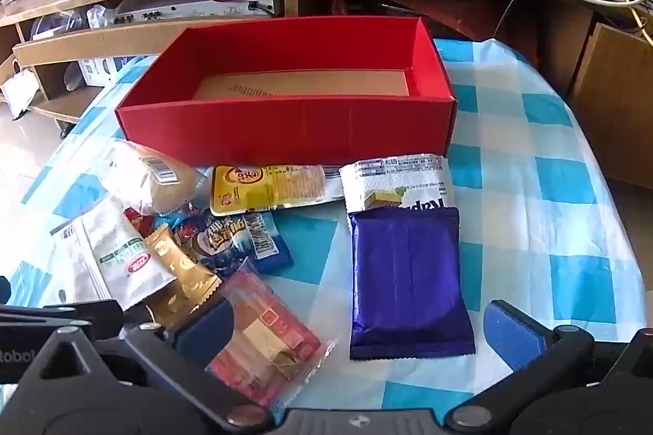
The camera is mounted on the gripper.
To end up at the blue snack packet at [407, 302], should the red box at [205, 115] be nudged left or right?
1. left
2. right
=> 2.
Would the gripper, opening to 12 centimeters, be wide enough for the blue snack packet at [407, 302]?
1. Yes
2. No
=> 1.
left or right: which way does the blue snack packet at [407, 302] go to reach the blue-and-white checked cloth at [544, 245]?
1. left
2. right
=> 2.
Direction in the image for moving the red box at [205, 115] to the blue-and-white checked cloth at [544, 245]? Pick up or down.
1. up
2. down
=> 2.
